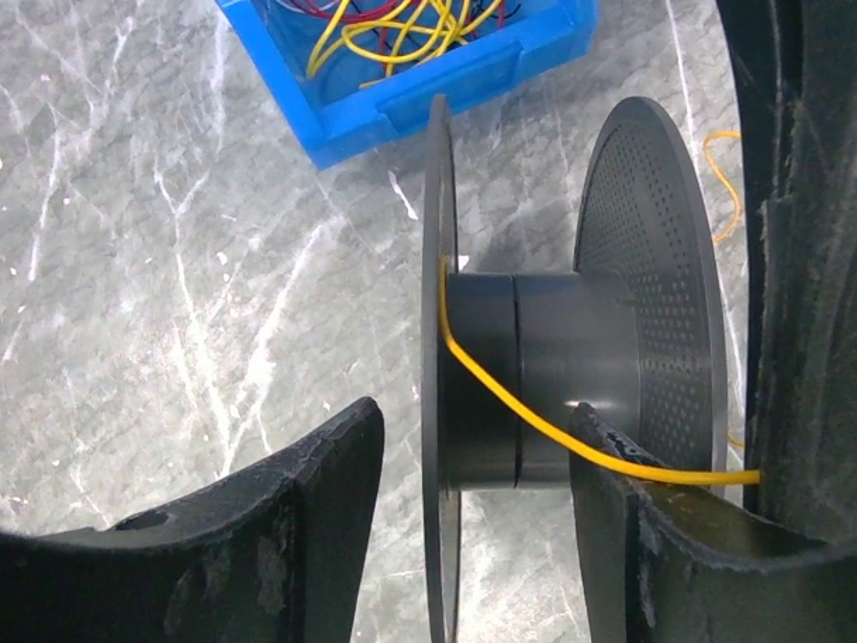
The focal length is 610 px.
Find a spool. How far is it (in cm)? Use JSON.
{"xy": [598, 336], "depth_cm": 20.1}
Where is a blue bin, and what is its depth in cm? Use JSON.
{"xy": [345, 118], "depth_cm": 27.9}
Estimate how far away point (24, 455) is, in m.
0.316
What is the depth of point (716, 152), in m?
0.342
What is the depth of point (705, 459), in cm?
13.9
